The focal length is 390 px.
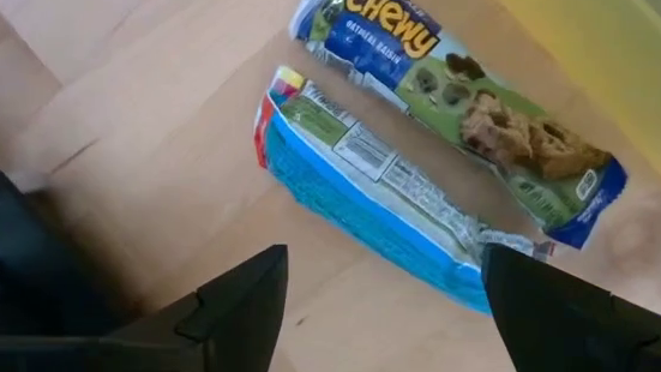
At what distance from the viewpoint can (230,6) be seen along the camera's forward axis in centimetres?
16.1

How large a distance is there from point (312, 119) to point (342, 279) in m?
0.07

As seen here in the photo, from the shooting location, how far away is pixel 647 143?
147 millimetres

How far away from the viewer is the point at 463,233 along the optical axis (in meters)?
0.14

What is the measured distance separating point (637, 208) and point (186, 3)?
0.664 ft

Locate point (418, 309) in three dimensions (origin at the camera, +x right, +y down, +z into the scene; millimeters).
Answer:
(39, 54, 170)

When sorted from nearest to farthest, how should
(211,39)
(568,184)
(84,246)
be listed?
1. (568,184)
2. (211,39)
3. (84,246)

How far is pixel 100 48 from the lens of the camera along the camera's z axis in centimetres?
16.9

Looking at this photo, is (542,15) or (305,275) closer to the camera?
(542,15)

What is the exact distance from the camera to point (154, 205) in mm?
177

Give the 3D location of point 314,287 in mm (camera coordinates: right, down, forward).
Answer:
(-7, 46, 174)

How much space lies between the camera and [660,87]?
145 mm

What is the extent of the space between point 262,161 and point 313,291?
0.06 meters

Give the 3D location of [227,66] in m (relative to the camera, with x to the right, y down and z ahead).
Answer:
(-0.043, -0.050, 0.164)

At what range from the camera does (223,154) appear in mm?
170

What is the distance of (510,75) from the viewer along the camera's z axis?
0.15m

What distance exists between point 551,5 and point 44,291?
23.6 centimetres

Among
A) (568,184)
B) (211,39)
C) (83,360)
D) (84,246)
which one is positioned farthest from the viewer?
(84,246)

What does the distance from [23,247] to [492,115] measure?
0.20 metres

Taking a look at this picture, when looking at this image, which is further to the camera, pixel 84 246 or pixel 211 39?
pixel 84 246

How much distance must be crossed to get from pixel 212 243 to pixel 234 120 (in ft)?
0.18

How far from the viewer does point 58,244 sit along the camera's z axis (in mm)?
166

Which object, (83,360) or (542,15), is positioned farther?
(542,15)
